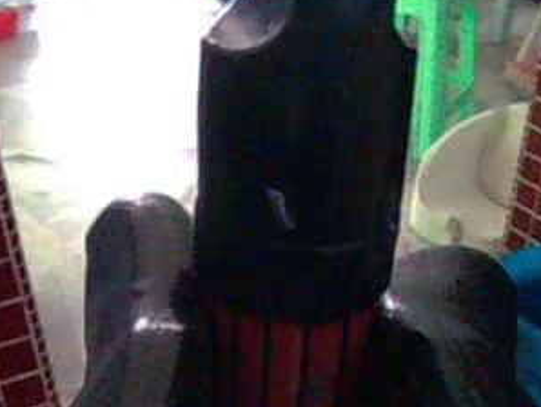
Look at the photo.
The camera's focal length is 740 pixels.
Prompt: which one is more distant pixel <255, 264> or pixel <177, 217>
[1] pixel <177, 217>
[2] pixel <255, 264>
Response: 1

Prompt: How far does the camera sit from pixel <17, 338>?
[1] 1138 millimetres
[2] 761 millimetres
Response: 2

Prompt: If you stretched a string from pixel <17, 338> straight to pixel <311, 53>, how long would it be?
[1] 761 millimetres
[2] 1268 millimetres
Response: 1

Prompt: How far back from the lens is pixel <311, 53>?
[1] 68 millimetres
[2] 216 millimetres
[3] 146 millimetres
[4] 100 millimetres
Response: 1

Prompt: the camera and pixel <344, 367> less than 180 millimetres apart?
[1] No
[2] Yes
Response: 2

